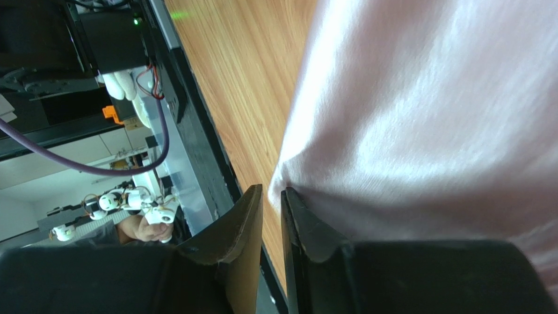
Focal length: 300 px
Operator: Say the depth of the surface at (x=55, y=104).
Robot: I'd say 141.5 inches.
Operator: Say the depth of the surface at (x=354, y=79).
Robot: I'd say 3.7 inches.
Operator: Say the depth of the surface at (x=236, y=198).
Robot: I'd say 11.1 inches.
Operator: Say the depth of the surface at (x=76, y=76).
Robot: I'd say 11.3 inches.
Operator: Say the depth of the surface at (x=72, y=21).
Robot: I'd say 11.4 inches.
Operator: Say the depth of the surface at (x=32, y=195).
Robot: I'd say 148.9 inches.
